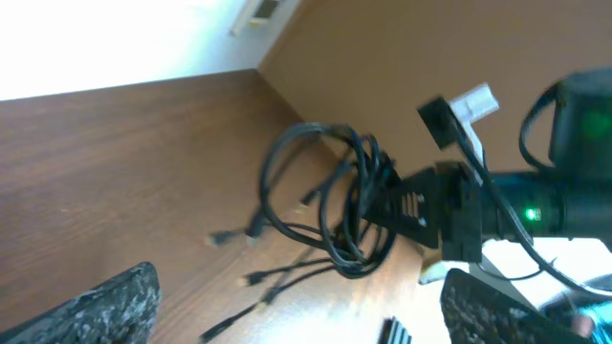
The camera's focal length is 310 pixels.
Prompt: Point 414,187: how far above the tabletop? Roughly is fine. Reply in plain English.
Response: Point 414,187 is 14 inches above the tabletop.

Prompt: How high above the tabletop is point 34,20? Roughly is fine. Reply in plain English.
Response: Measured up from the tabletop, point 34,20 is at 5 inches.

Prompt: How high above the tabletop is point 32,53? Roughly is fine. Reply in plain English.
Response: Relative to the tabletop, the height of point 32,53 is 3 inches.

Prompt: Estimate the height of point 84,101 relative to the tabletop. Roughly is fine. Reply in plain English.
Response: Relative to the tabletop, the height of point 84,101 is 0 inches.

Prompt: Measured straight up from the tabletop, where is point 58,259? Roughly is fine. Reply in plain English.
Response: Point 58,259 is 0 inches above the tabletop.

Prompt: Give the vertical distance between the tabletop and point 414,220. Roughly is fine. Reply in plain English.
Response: Measured up from the tabletop, point 414,220 is at 13 inches.

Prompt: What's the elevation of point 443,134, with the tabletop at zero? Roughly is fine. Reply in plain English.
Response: Measured up from the tabletop, point 443,134 is at 16 inches.

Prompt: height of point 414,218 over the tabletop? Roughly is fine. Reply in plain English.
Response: Relative to the tabletop, the height of point 414,218 is 14 inches.

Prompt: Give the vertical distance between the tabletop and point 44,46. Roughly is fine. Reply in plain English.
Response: Measured up from the tabletop, point 44,46 is at 4 inches.

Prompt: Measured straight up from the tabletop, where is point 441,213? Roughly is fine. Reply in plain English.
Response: Measured up from the tabletop, point 441,213 is at 14 inches.

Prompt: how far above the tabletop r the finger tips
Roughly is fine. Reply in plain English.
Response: To bring its tips level with the tabletop, the hand must descend 15 inches.

